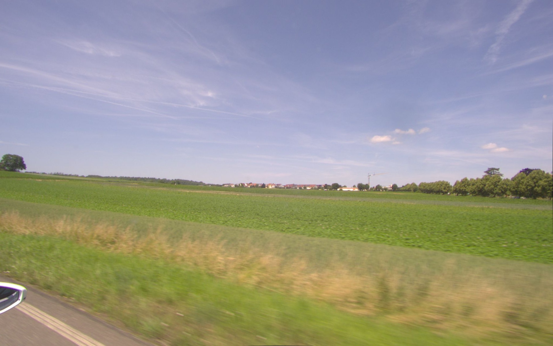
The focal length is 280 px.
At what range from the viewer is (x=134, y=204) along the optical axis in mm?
34969

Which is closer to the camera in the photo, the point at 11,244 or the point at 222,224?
the point at 11,244

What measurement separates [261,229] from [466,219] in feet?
78.3

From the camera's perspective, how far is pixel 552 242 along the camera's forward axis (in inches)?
666

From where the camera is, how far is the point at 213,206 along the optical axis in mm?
36354

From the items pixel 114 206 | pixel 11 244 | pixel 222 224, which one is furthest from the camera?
pixel 114 206

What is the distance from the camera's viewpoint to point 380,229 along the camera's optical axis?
20.9m

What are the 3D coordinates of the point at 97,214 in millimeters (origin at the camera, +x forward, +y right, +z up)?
(21055, -13343, -2602)

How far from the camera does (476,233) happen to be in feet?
64.3

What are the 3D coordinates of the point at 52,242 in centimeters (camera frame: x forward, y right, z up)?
(607, -482, -132)

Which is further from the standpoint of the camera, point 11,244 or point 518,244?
point 518,244

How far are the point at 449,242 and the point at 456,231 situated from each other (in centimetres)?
596

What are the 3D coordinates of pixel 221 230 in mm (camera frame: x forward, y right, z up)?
(16063, -3169, -2844)

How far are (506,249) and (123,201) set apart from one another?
41.9m

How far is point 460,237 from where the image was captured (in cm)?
1851

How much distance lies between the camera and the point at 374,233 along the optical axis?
58.4ft

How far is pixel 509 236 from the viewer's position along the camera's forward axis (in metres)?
18.9

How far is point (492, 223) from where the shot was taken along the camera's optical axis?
26.3m

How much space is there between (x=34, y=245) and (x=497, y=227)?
1143 inches

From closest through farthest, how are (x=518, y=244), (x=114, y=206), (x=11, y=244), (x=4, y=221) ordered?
(x=11, y=244) < (x=4, y=221) < (x=518, y=244) < (x=114, y=206)

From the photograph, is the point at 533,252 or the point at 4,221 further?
the point at 533,252

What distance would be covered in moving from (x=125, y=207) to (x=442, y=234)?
29.8 m

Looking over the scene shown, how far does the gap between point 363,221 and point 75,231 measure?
21.8 metres
